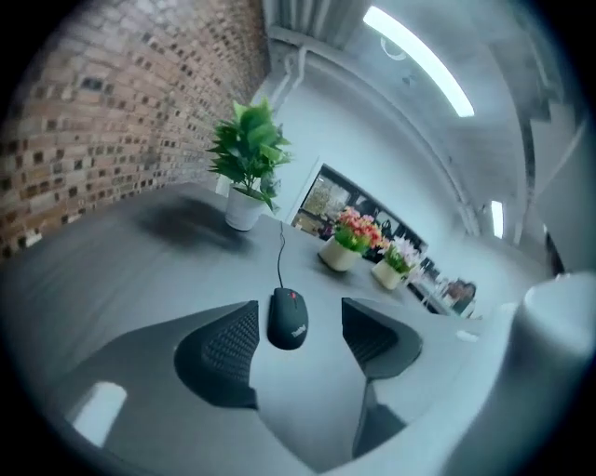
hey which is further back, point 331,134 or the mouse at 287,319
point 331,134
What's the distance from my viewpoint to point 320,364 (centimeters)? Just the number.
16.0
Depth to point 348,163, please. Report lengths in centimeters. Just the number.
209.1
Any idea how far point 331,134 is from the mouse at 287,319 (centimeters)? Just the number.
243.3
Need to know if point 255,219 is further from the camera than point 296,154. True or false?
False.
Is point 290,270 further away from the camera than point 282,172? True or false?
False.
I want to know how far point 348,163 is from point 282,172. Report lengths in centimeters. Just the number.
109.2
